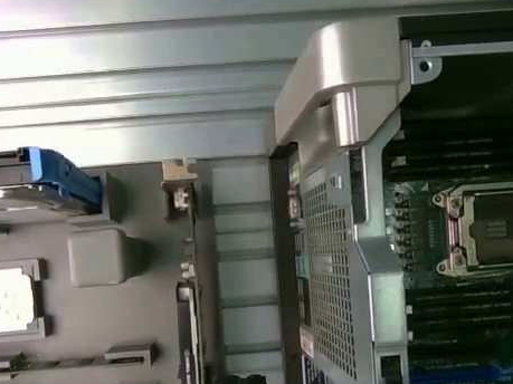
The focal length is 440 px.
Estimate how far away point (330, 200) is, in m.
0.255
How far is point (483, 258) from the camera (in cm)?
35.8
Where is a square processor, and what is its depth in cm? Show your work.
Location: (495, 220)
Endpoints: (493, 183), (499, 271)
Span in the image = √((499 − 493)² + (271 − 183)²) = 88 px
Actual span ≈ 7.3 cm
Depth = focal length × actual span ÷ span in the image = 440 × 7.3 ÷ 88 = 36.5 cm
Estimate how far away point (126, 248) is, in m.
0.237
